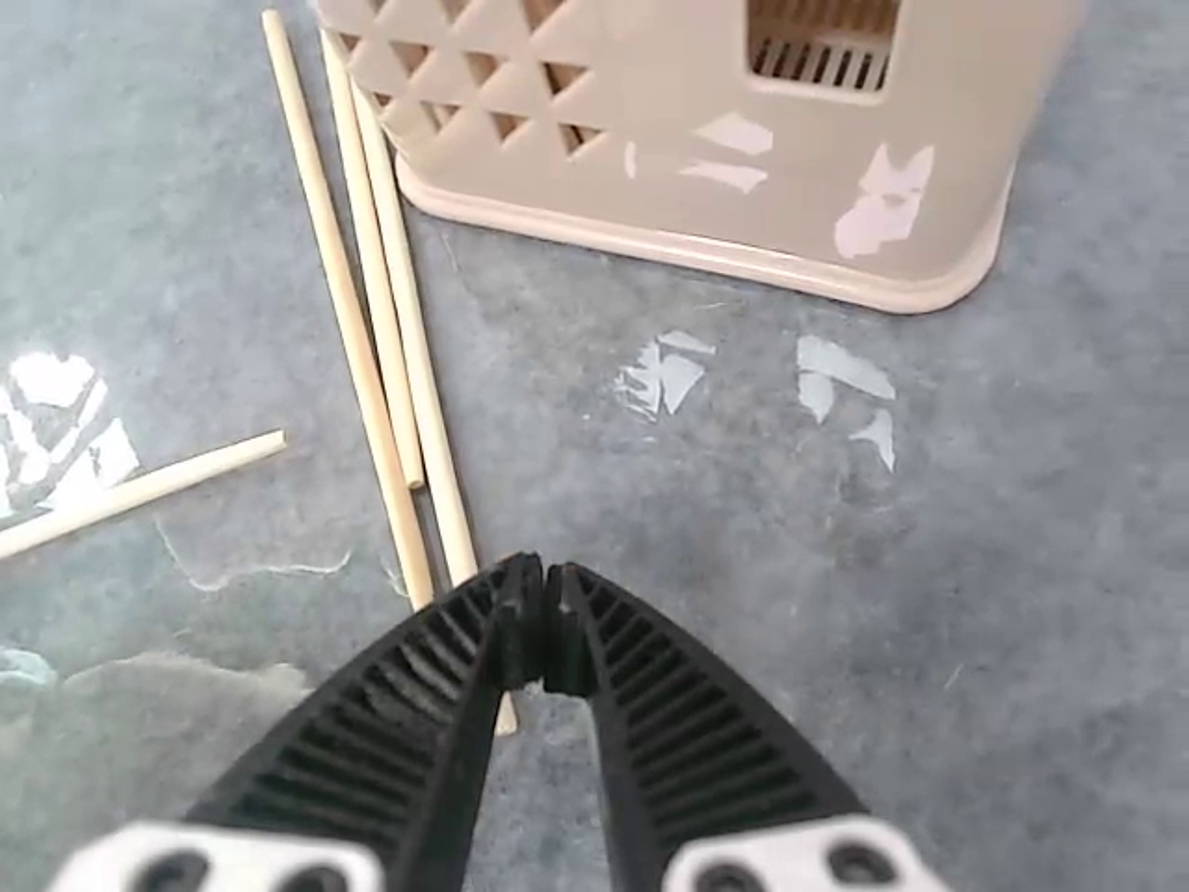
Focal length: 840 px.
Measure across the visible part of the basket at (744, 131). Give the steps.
Real size ≈ 13.3 cm
Edge pixels: (400, 156), (1017, 156)
Size in pixels = 1017 - 400 = 617 px
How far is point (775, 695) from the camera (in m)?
0.159
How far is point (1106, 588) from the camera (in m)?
0.157
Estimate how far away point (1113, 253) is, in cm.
18.2
